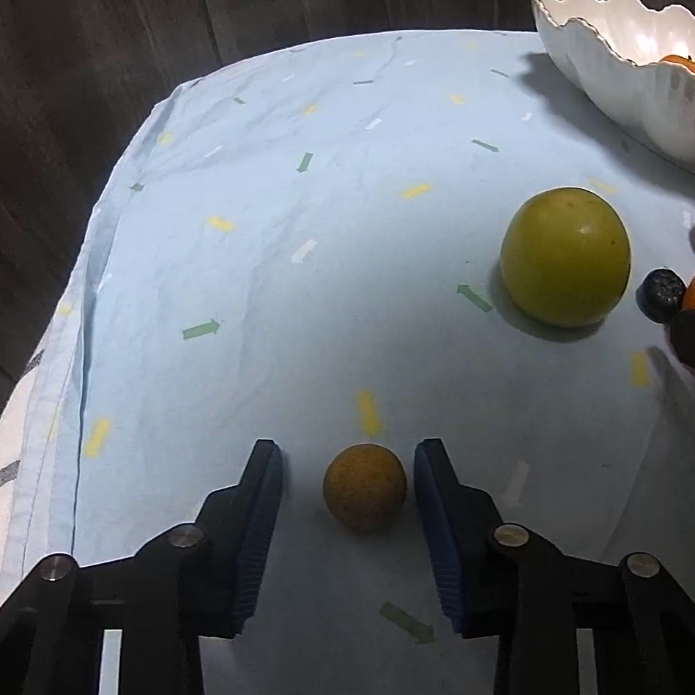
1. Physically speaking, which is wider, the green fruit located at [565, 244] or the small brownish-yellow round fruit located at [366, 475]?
green fruit
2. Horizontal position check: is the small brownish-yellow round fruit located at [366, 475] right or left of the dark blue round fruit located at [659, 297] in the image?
left
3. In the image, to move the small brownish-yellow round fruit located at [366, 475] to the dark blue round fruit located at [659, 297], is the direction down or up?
up
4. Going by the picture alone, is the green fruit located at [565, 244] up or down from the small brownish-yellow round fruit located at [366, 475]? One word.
up
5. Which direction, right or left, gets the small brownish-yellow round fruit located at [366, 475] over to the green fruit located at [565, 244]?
right
